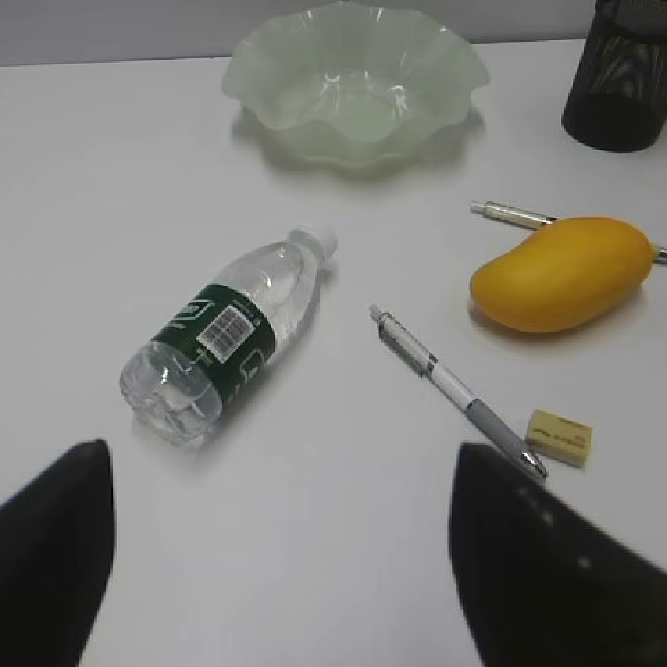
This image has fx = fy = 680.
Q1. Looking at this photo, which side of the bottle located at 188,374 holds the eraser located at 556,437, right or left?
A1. Right

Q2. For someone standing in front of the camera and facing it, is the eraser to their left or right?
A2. Left

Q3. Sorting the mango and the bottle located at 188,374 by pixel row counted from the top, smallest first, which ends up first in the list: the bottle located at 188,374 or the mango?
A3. The mango

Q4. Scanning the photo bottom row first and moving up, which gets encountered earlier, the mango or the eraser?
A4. The eraser

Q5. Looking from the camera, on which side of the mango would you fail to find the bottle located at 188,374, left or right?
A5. Right

